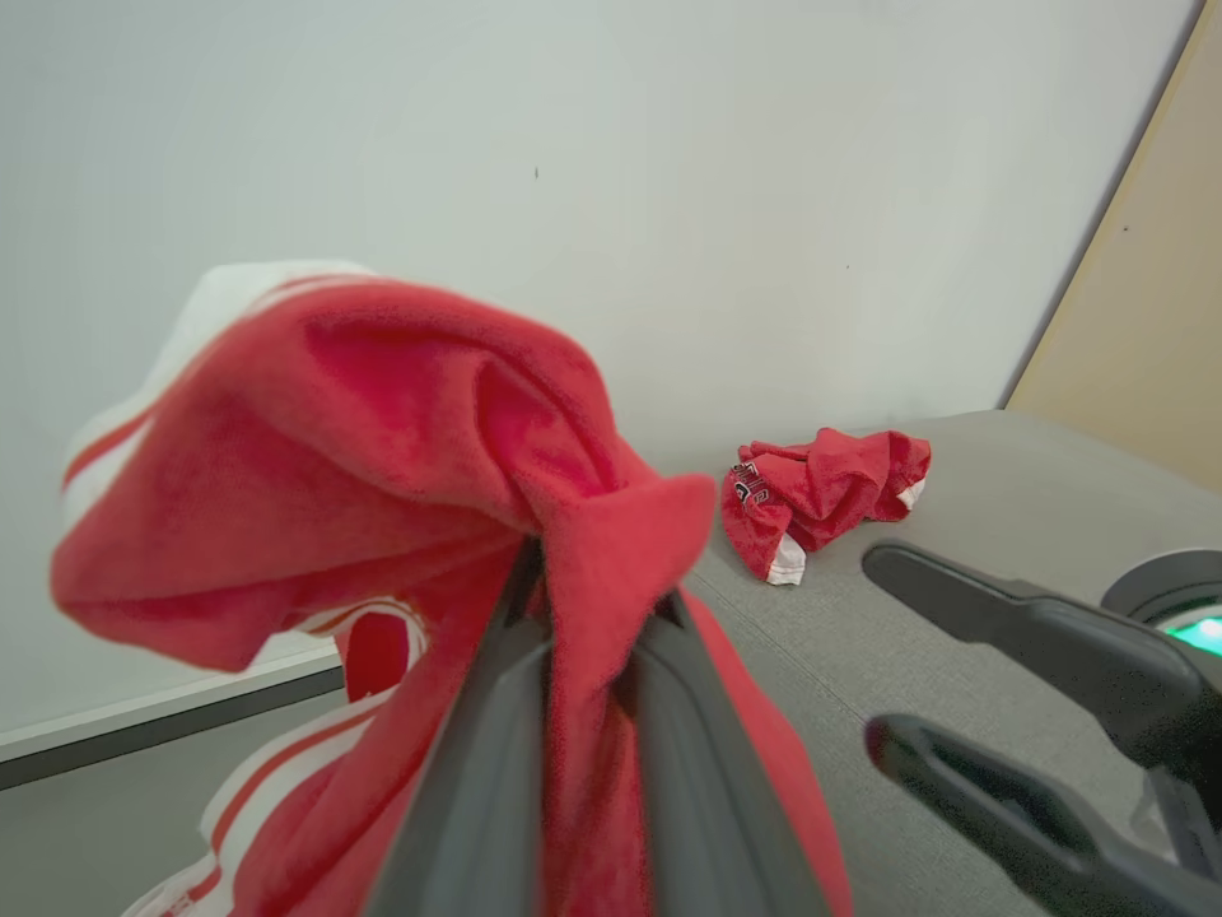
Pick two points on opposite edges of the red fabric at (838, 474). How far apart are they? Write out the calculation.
Actual size ≈ 18.5 cm
Opposite edges: (725, 525), (919, 439)
Size in pixels = sqrt((919 - 725)^2 + (525 - 439)^2) = 212 px
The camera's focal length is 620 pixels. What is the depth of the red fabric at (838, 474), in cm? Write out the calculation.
Distance from the camera = focal length * actual size / size in pixels = 620 * 18.5 / 212 = 54.1 cm
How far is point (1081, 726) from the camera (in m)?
0.418
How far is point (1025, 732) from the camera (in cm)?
41.3
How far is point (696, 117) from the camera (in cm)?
65.7
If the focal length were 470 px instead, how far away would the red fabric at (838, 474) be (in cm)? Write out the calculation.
Distance from the camera = focal length * actual size / size in pixels = 470 * 18.5 / 212 = 41.0 cm
